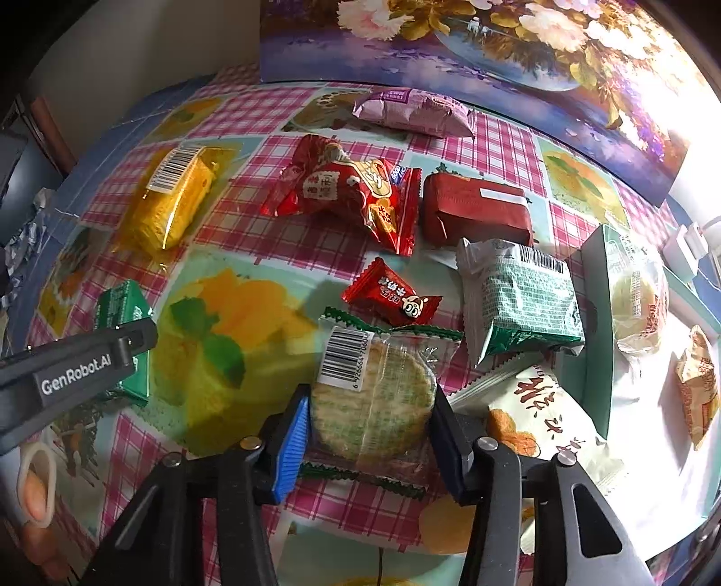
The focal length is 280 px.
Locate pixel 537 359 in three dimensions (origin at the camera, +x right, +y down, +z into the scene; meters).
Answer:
(0.093, 0.023, 0.127)

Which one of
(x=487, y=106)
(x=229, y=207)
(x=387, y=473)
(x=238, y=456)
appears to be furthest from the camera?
(x=487, y=106)

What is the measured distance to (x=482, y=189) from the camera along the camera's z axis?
14.4 centimetres

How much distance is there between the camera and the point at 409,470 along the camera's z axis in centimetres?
9.9

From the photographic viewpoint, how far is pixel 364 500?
109 millimetres

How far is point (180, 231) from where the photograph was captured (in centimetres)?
15.1

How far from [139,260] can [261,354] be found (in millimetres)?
138

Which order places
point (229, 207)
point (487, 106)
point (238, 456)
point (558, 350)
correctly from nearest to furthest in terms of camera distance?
1. point (238, 456)
2. point (558, 350)
3. point (229, 207)
4. point (487, 106)

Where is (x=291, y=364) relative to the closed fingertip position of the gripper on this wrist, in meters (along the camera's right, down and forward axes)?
(-0.037, -0.013, 0.003)

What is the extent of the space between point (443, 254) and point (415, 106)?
13.1cm

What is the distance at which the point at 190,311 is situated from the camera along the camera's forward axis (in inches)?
5.61

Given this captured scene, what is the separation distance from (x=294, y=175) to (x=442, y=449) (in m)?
0.148

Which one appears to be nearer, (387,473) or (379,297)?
(387,473)

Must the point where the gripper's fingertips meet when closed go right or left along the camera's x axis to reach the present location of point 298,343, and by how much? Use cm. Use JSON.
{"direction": "left", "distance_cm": 3.4}

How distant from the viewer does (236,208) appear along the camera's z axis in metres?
0.170

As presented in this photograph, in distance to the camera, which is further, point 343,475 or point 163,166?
point 163,166

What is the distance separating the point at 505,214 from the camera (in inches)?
5.32

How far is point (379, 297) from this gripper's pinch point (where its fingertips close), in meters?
0.046

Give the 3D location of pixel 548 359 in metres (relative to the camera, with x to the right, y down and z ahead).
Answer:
(0.105, 0.024, 0.132)

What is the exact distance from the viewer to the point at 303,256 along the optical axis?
0.155 meters

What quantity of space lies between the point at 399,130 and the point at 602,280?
198 millimetres

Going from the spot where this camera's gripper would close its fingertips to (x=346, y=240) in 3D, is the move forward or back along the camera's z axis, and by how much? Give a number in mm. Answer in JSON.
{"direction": "forward", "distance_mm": 29}

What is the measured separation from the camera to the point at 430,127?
0.180 metres

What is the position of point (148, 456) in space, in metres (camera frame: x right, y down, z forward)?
(-0.128, 0.082, 0.110)

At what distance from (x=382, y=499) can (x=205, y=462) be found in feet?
0.268

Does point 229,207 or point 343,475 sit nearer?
point 343,475

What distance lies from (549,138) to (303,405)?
36.0cm
